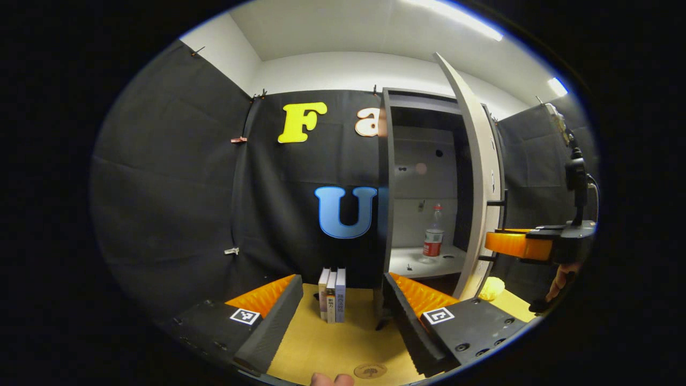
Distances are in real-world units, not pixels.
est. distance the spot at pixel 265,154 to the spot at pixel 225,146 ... 25.0 cm
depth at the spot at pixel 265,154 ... 91.7 cm
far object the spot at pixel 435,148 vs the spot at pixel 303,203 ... the spot at pixel 303,203
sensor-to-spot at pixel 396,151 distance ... 73.8 cm
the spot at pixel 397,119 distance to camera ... 63.7 cm
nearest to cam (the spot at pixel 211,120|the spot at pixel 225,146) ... the spot at pixel 211,120
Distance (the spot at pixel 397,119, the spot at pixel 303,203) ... 67.7 cm
